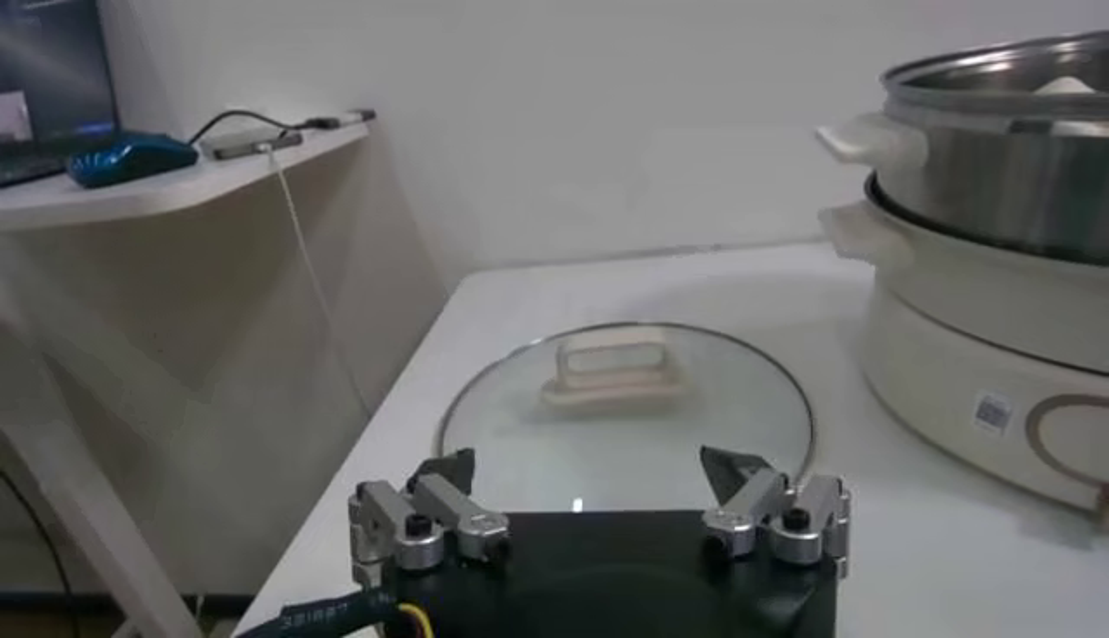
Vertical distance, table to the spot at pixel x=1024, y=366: 3 inches
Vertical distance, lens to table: 11 inches
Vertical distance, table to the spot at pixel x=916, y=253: 5 inches
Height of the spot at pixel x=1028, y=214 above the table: 6 inches
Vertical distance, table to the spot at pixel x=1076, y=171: 7 inches
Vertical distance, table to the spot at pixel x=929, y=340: 3 inches
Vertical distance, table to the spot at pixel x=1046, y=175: 7 inches
